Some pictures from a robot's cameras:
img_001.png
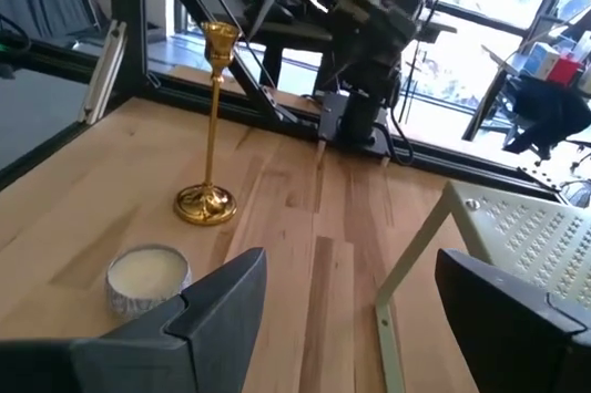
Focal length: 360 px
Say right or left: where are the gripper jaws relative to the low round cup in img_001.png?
Right.
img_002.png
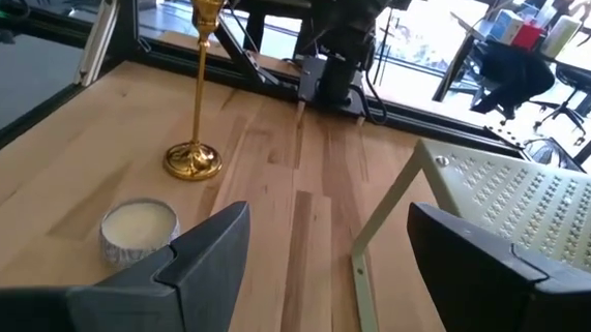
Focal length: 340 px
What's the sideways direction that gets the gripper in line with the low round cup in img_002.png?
Left.
